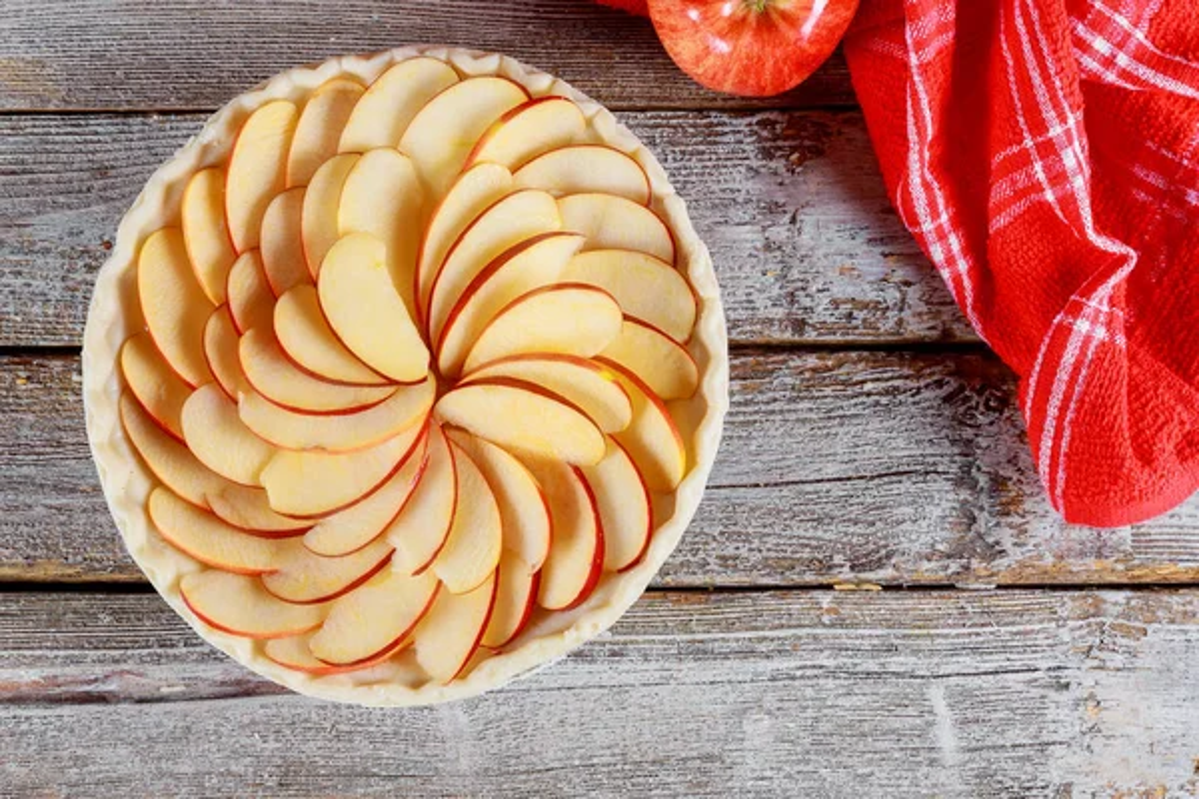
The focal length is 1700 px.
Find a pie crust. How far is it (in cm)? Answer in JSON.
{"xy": [136, 478], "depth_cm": 66.8}
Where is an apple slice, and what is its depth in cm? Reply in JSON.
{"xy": [338, 424], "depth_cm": 64.1}
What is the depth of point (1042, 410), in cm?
73.5
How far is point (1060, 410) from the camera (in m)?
0.731
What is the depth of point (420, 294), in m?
0.659
